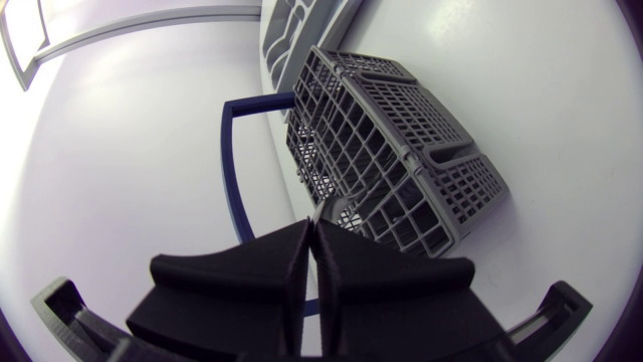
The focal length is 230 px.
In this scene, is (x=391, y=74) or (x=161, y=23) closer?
(x=391, y=74)

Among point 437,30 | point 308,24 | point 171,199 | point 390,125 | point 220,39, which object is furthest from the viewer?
point 220,39

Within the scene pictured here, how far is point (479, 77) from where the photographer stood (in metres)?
0.163

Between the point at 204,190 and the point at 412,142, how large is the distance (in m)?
0.662

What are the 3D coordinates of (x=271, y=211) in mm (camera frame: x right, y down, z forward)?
(-129, 152, 707)

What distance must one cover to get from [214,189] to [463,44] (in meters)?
0.710

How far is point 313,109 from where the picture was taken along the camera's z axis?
0.230 metres

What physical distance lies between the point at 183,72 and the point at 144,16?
328 mm

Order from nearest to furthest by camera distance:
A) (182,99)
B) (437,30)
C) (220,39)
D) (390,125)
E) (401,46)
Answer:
(390,125)
(437,30)
(401,46)
(182,99)
(220,39)

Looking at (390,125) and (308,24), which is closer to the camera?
(390,125)

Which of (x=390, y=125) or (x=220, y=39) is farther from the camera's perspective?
(x=220, y=39)

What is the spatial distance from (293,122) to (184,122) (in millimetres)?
650

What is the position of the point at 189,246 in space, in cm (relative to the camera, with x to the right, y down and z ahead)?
(-35.9, 24.3, 56.7)

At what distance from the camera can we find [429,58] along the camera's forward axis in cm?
21.3

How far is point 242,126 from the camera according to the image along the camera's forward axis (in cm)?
80.7

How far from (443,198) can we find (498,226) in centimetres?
12.3

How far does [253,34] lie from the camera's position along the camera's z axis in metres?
1.076

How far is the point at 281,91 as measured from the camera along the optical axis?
1.692 ft

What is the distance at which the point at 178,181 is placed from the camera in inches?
25.05

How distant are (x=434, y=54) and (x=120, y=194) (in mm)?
849

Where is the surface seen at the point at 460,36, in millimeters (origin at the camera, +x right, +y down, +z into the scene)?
(151, -129, 168)

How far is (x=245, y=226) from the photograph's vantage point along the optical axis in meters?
0.149

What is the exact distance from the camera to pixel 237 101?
22.1 cm
